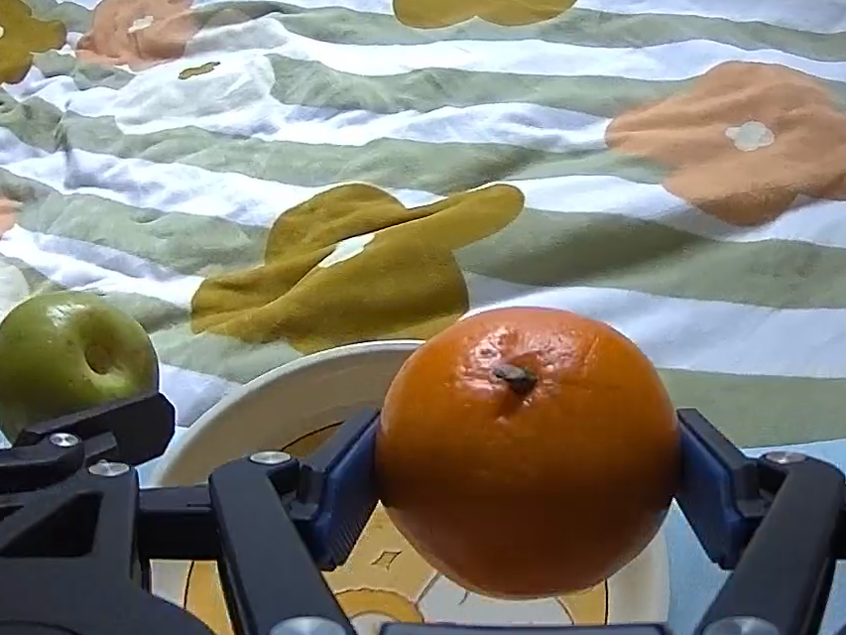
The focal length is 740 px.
(1) Which way, left or right, should the small orange @ [525, 462] be dragged across the image to reach the bowl @ [294, 405]?
Solution: left
(2) Is the width of the small orange @ [525, 462] larger than 1 inch?
Solution: Yes.
(3) compared to the small orange @ [525, 462], is the bowl @ [294, 405] farther from or closer to the camera?
Solution: farther
